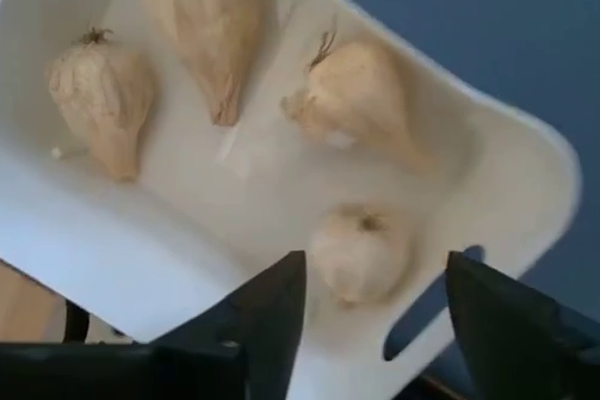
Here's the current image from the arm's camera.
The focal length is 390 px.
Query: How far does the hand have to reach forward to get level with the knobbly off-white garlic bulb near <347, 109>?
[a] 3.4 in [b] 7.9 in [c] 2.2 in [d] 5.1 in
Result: [c] 2.2 in
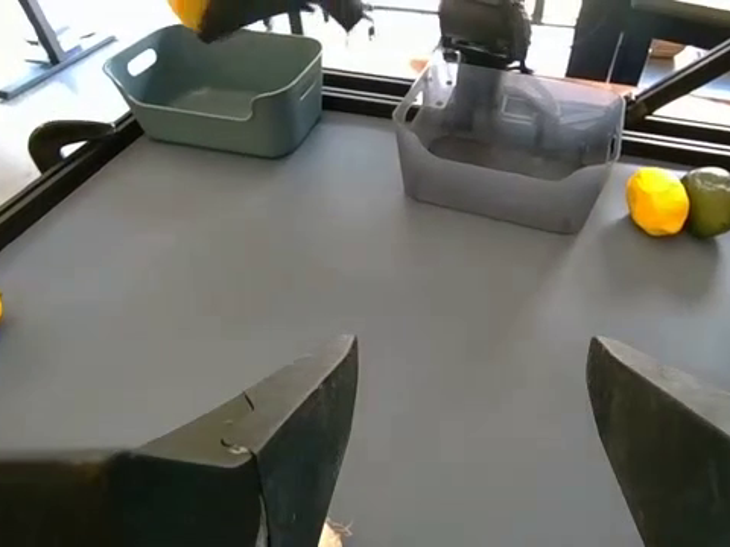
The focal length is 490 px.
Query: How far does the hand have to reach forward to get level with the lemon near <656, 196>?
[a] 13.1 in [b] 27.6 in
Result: [a] 13.1 in
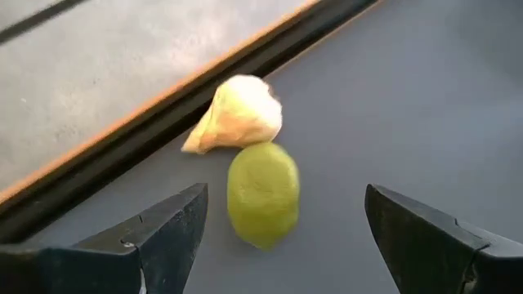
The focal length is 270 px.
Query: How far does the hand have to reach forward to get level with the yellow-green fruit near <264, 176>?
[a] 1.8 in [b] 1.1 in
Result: [b] 1.1 in
